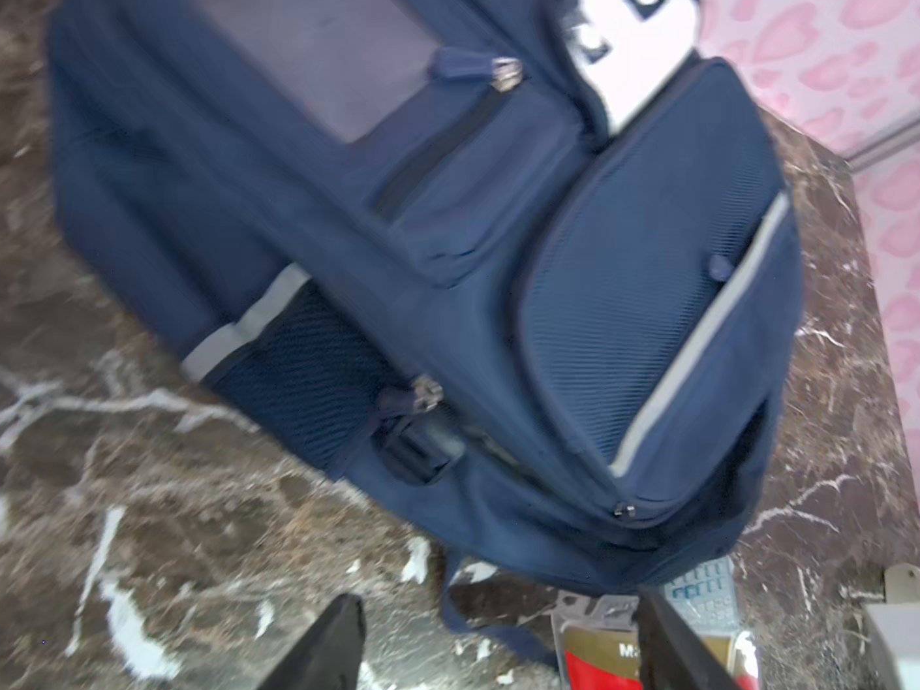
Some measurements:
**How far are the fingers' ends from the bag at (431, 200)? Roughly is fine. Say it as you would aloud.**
Fourteen centimetres

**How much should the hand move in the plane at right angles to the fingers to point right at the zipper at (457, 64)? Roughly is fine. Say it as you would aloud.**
One centimetre to the left; eleven centimetres up

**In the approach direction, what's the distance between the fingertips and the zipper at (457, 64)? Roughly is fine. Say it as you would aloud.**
Seventeen centimetres

